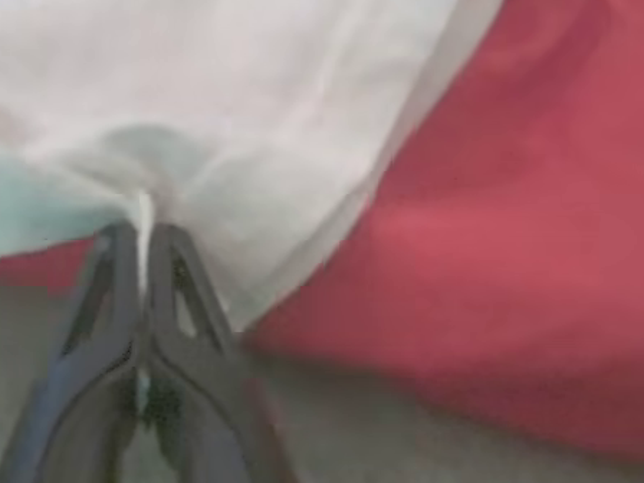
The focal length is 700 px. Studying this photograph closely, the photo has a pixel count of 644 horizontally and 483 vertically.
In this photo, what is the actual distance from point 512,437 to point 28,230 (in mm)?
90

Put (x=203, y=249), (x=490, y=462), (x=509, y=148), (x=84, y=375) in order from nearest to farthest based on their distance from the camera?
(x=84, y=375) < (x=203, y=249) < (x=490, y=462) < (x=509, y=148)

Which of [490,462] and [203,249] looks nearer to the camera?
[203,249]

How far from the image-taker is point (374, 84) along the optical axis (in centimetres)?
12.7

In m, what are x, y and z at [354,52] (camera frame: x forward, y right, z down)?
(0.128, 0.006, -0.034)

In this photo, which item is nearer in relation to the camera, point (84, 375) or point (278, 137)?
point (84, 375)

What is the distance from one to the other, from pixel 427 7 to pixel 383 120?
2.4 cm

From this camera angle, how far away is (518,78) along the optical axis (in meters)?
0.163

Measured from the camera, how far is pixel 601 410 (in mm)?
129

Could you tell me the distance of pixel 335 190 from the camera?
11.6cm

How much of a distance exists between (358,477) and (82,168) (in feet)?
0.218

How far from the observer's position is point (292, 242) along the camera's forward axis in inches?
4.43

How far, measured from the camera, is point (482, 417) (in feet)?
0.437

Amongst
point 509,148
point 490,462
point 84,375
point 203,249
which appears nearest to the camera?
point 84,375

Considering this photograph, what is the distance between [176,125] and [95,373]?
5.0cm

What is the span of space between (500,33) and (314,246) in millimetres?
77

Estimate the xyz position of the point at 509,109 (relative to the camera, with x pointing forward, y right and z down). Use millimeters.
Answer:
(163, 39, -29)

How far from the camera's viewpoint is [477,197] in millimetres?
144

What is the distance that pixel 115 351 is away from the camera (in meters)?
0.077

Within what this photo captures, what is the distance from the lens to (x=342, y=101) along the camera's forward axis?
0.125 m

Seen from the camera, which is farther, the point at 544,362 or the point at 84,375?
the point at 544,362

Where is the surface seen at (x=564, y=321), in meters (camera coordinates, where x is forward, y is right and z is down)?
(0.123, 0.037, 0.012)

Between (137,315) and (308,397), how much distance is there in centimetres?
5.1
